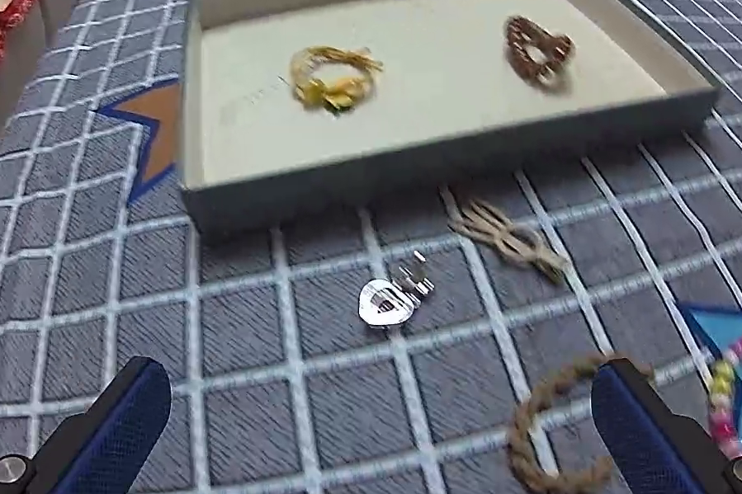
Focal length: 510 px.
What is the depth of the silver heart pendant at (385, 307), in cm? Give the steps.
True size ≈ 2.1 cm
Opposite edges: (362, 289), (403, 322)
Size in pixels = √((403 − 362)² + (322 − 289)²) = 53 px
Distance = focal length × true size / size in pixels = 510 × 2.1 / 53 = 20.2 cm
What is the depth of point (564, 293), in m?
0.20
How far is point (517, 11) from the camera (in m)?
0.35
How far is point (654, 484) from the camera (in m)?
0.07
